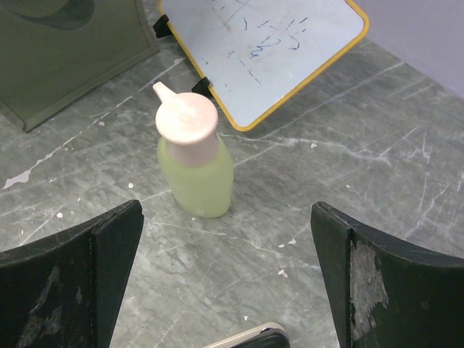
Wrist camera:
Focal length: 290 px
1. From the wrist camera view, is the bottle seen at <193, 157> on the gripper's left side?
yes
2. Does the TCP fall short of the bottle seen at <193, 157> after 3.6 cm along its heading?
yes
